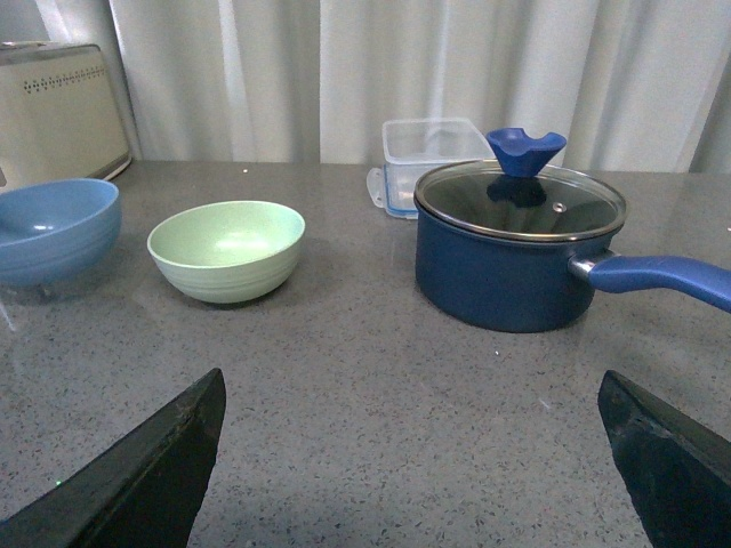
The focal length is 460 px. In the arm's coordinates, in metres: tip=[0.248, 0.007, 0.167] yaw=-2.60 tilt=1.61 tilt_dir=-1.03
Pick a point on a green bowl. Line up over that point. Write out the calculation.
Green bowl: at (226, 250)
Spot straight below the gripper: below the picture
Error right in the picture ≈ -0.151 m
Error up in the picture ≈ 0.336 m
Picture right, in the arm's axes = (cos(yaw), sin(yaw)) = (cos(-2.60), sin(-2.60)) = (-0.857, -0.516)
Picture up, in the arm's axes = (-sin(yaw), cos(yaw)) = (0.516, -0.857)
Move = error right × picture right + error up × picture up = -0.151 × (-0.857, -0.516) + 0.336 × (0.516, -0.857) = (0.303, -0.210) m
Target = tip + move = (0.248, 0.007) + (0.303, -0.210) = (0.551, -0.203) m
Distance to move = √(0.303² + (-0.210)²) = 0.369 m
Lined up before the move (within 0.02 m)? 0.369 ≥ 0.02, so no
